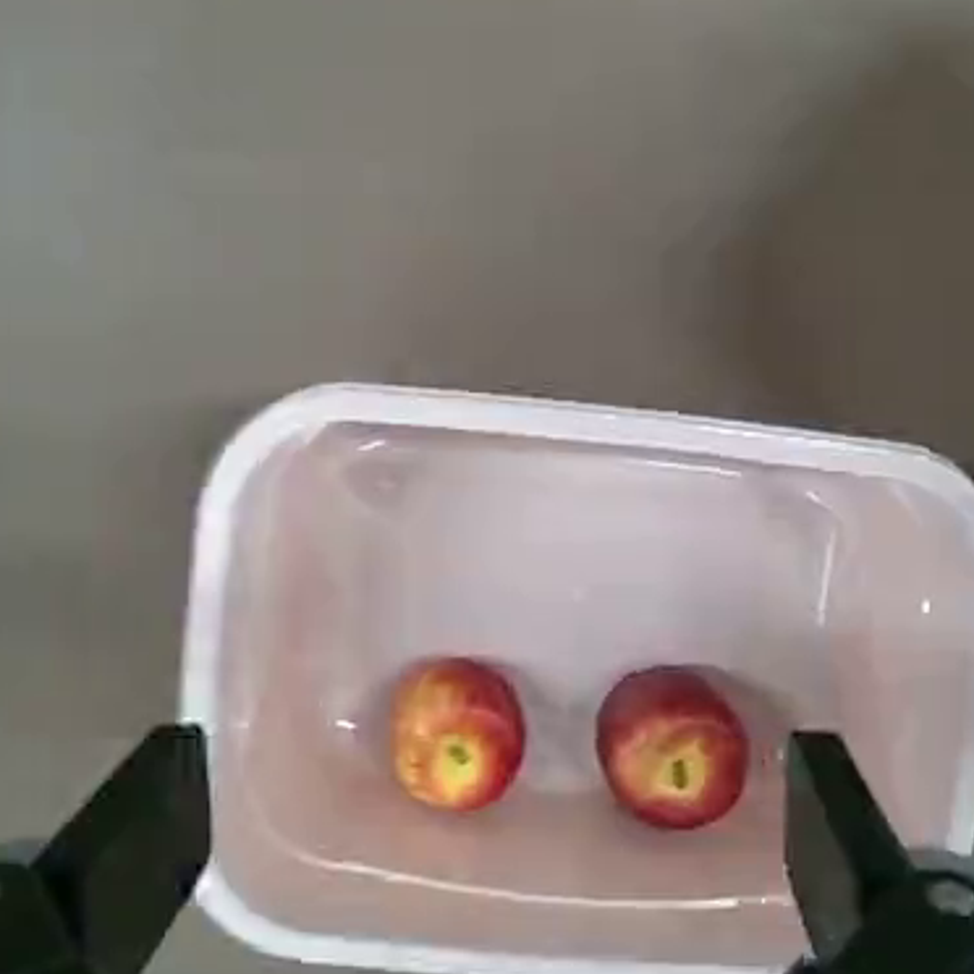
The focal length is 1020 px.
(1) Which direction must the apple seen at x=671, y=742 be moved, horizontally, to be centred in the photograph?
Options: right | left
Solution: left
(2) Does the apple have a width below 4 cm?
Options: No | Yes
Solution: No
